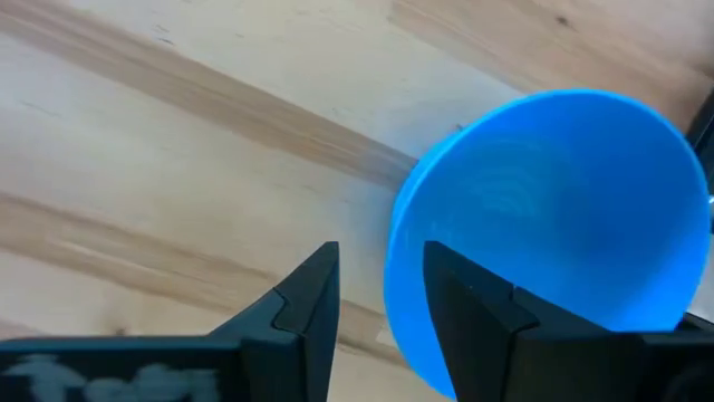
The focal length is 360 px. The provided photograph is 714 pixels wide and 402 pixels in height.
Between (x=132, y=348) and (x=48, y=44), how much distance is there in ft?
0.496

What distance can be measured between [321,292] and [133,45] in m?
0.124

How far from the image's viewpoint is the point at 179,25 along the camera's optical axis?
0.440 ft

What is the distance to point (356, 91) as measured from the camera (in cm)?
14.7

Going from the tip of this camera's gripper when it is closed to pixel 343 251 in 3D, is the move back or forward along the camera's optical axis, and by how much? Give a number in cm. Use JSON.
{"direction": "forward", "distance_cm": 5.3}

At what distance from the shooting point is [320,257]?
0.092 m

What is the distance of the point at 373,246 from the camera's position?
0.163m

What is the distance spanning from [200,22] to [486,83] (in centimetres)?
11.6

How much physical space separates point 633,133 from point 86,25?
198mm

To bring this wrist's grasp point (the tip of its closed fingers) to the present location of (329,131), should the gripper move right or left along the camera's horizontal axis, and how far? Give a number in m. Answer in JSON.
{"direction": "left", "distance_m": 0.021}

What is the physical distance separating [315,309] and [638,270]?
0.149m

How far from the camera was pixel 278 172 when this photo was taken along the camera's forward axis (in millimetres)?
151

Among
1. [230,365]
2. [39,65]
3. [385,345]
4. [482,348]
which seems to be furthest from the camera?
[385,345]

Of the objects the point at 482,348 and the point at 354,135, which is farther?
the point at 354,135

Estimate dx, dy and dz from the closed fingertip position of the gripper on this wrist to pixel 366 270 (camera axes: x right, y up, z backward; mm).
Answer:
(-6, -15, -56)

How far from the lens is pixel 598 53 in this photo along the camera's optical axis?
0.153 metres

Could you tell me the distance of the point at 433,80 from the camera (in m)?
0.149

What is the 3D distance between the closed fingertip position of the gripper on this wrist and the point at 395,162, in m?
0.057

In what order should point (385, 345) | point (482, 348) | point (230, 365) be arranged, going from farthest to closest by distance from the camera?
point (385, 345)
point (482, 348)
point (230, 365)

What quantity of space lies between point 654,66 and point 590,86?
0.098 ft

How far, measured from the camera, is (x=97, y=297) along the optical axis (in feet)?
0.510

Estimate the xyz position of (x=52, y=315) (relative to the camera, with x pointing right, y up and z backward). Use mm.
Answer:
(-131, -51, -156)

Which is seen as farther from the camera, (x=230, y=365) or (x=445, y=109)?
(x=445, y=109)

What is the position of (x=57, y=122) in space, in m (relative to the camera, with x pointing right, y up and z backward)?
(-0.114, 0.029, -0.138)

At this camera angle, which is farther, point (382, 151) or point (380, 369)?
point (380, 369)

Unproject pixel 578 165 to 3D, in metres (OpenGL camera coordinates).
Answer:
(0.092, 0.013, -0.149)

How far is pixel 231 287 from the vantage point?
161mm
